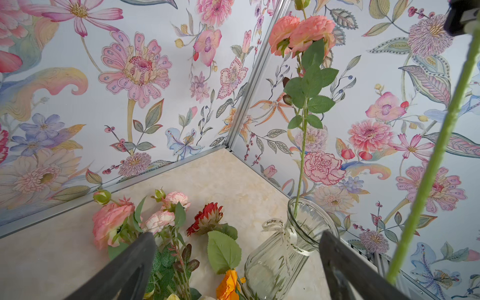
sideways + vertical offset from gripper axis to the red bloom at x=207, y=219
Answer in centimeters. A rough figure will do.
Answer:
Move 7 centimeters left and 23 centimeters down.
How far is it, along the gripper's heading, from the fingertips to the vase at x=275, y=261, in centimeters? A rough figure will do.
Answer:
Still 13 centimeters.
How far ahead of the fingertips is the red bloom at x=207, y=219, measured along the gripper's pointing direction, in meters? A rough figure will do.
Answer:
Close to 0.22 meters.
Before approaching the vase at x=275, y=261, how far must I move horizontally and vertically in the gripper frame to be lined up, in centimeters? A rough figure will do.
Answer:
Shift 7 centimeters right and 24 centimeters down.
